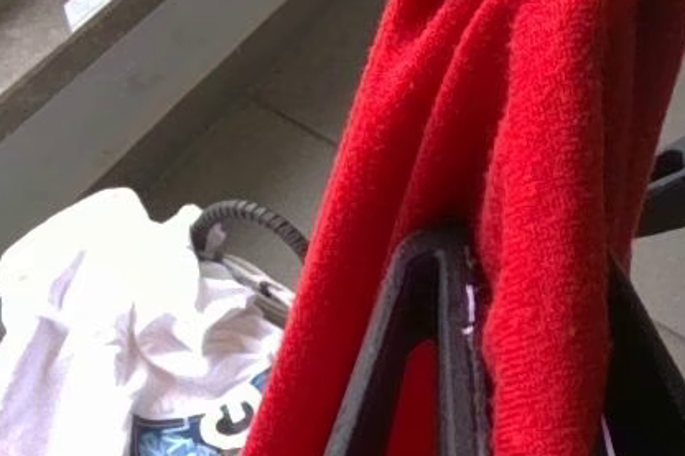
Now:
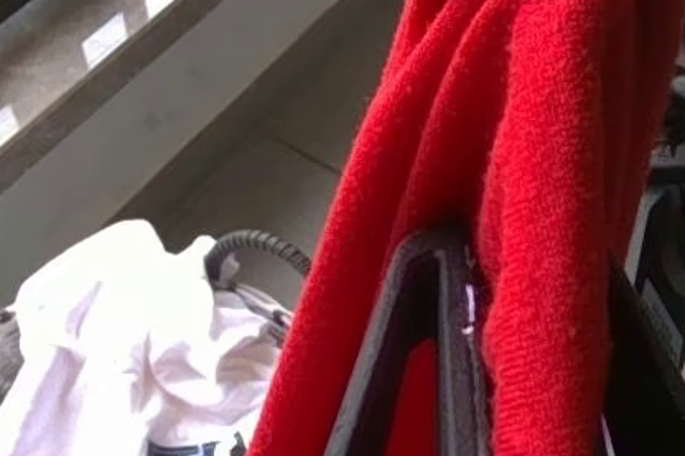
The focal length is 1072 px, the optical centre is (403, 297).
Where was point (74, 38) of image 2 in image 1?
[56, 0]
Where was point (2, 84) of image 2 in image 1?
out of view
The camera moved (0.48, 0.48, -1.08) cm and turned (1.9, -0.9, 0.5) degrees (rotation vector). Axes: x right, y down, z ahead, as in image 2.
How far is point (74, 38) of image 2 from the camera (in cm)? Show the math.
In image 1: (56, 0)
Lens distortion: small
Without the rotation = (56, 0) rotated by (-1.9, 0.9, -0.5) degrees = (75, 42)
Parallax in y = 42 - 38 = 4 px, too small to triangulate
Depth by eye: about 98.1 cm
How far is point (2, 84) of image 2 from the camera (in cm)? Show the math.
In image 1: out of view, so can't triangulate
Depth by eye: about 94.5 cm
